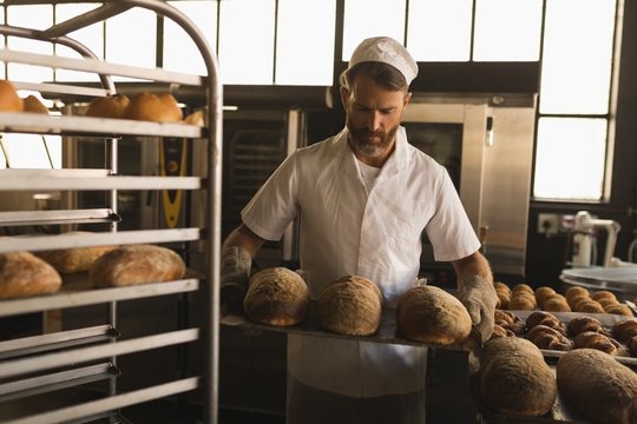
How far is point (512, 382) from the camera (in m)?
1.137
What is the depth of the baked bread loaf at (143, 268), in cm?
97.4
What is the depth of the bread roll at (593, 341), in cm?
155.4
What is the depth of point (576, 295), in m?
2.367
